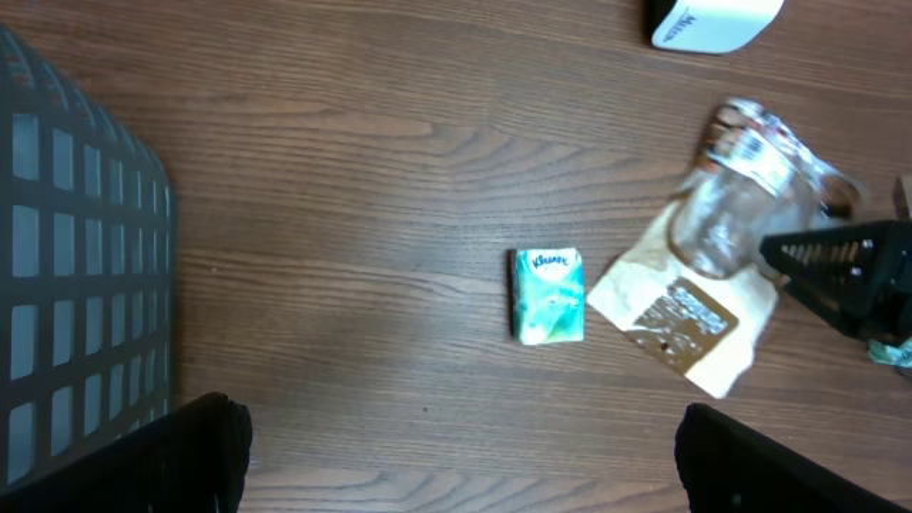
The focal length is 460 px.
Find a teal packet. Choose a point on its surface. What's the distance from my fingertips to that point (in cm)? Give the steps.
Where the fingertips would meet: at (454, 421), depth ≈ 9.5 cm
Teal packet: at (549, 287), depth ≈ 35.5 cm
Ahead = object depth - fingertip depth = 35.5 - 9.5 = 26.0 cm
Right of the fingertips ≈ 7.0 cm
Down from the fingertips ≈ -1.1 cm
Total distance = √(ahead² + right² + down²) = √(26.0² + 7.0² + (-1.1)²) = 26.9 cm
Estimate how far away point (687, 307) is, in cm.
41.0
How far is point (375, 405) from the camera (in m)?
0.370
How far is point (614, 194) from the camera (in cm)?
40.3
